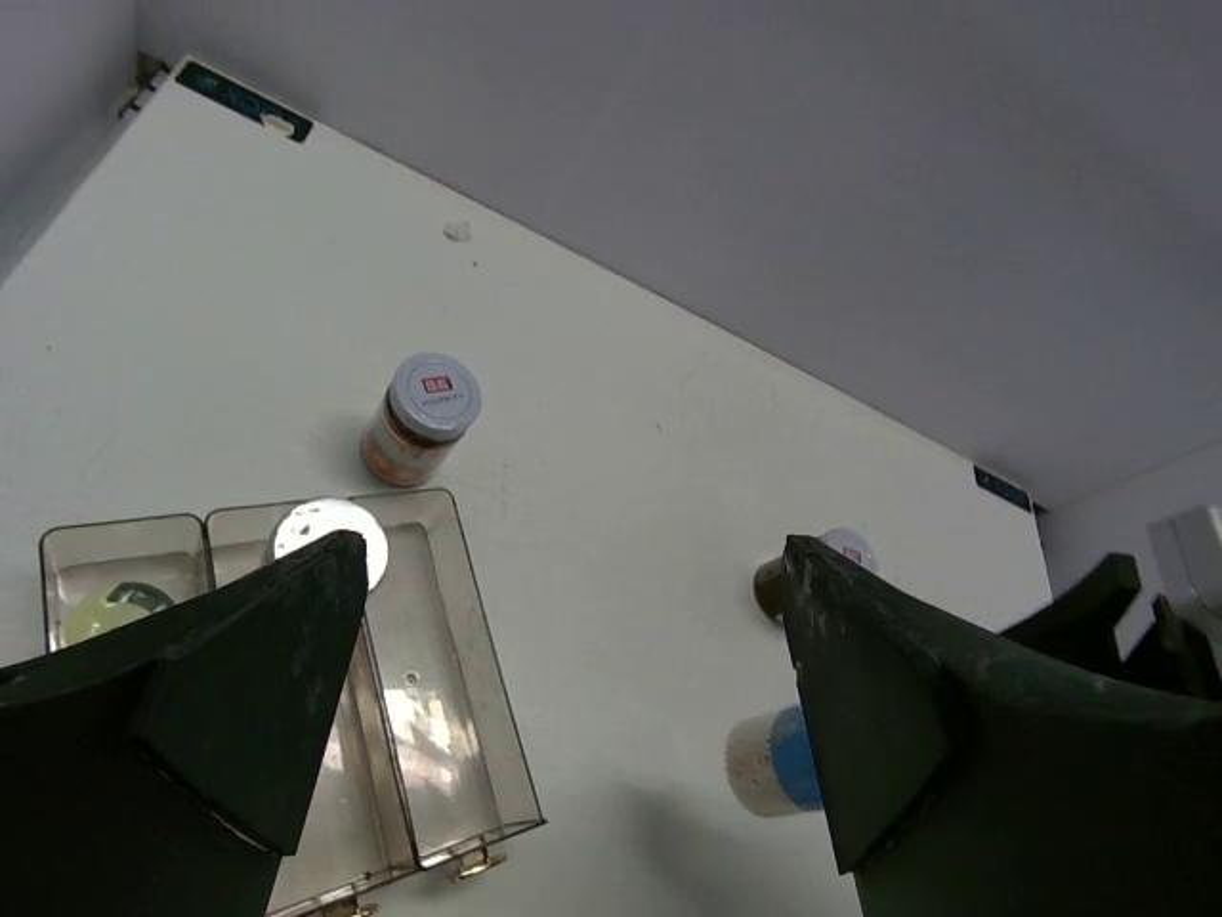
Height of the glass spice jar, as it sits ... 0.096 m
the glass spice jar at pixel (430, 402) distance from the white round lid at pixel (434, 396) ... 0.005 m
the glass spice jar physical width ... 0.057 m
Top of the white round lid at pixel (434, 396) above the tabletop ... 0.096 m
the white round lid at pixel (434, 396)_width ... 0.058 m
